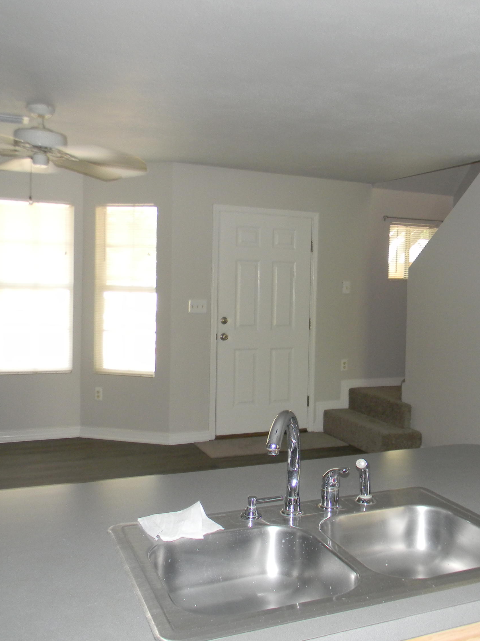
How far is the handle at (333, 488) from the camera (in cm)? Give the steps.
Edges: (338, 468), (326, 509)
Actual span ≈ 10.6 cm
Apparent span = √((338 − 326)² + (509 − 468)²) = 43 px
Focal length ≈ 690 px
Distance from the camera = focal length × actual span ÷ apparent span = 690 × 10.6 ÷ 43 = 170.1 cm
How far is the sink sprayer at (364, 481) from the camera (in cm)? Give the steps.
Edges: (358, 459), (365, 504)
Actual span ≈ 11.7 cm
Apparent span = √((365 − 358)² + (504 − 459)²) = 46 px
Distance from the camera = focal length × actual span ÷ apparent span = 690 × 11.7 ÷ 46 = 175.5 cm
